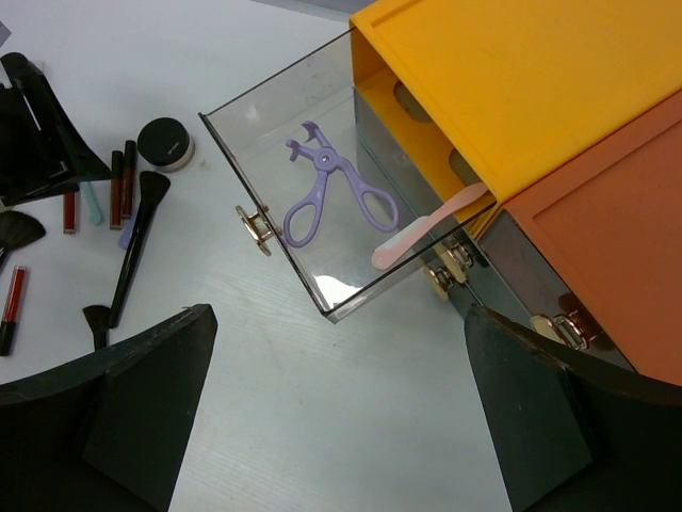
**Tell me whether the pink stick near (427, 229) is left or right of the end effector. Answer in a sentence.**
Relative to my fingers, the pink stick near (427, 229) is on my right.

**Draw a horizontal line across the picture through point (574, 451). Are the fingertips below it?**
No.

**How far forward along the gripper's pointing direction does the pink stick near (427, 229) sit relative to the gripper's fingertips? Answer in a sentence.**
The along-axis distance from the fingertips to the pink stick near (427, 229) works out to 12.8 cm.

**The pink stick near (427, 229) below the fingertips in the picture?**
No.

